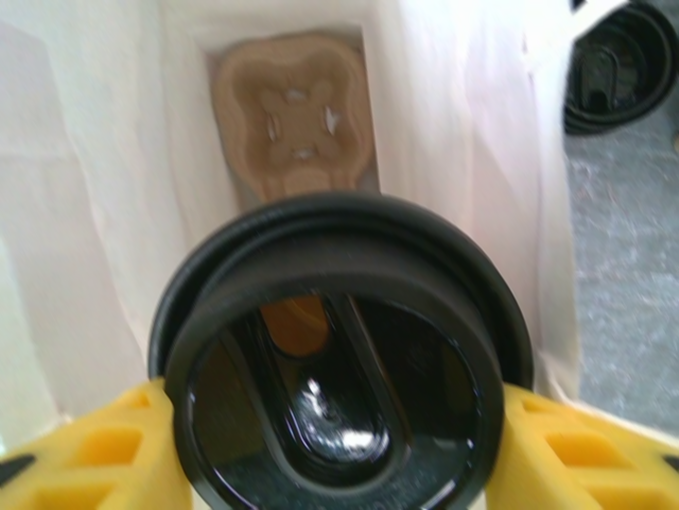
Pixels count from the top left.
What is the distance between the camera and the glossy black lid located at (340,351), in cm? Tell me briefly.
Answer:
The camera is 8.8 cm from the glossy black lid located at (340,351).
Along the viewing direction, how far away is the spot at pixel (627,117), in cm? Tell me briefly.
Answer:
It's roughly 28.4 cm from the lens.
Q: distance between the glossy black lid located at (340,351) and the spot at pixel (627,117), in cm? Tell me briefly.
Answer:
Somewhere around 30.1 cm.
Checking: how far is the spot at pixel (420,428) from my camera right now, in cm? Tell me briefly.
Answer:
Somewhere near 8.6 cm.
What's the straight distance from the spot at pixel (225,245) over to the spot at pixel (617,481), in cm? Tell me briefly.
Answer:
About 8.1 cm.
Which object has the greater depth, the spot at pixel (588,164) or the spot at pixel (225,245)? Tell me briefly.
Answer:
It would be the spot at pixel (588,164).
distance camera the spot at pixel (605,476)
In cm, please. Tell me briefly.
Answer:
Maybe 6.1 cm.
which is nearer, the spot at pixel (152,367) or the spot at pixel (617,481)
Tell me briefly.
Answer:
The spot at pixel (617,481) is in front.
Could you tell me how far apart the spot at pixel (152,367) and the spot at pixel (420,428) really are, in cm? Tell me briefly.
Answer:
About 6.3 cm, straight-line.
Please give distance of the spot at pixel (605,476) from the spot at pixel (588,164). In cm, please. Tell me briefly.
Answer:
The distance is about 34.3 cm.
